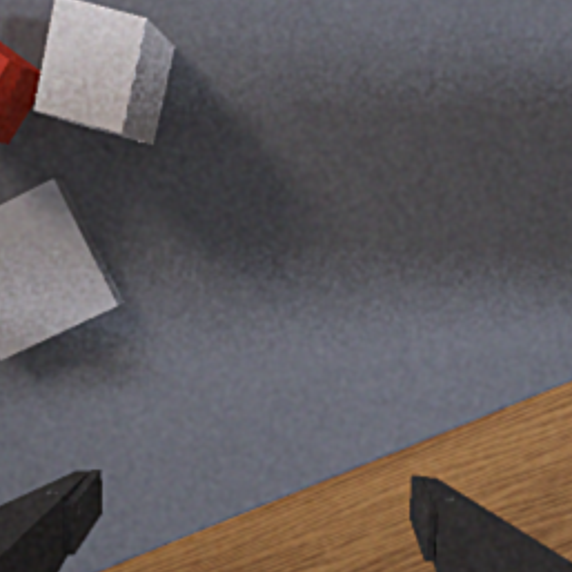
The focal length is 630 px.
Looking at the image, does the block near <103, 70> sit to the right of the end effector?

No.

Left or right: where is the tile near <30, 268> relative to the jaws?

Left.

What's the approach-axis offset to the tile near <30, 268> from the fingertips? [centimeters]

Around 11.2cm.

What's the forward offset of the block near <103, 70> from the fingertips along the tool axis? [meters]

Around 0.078m.

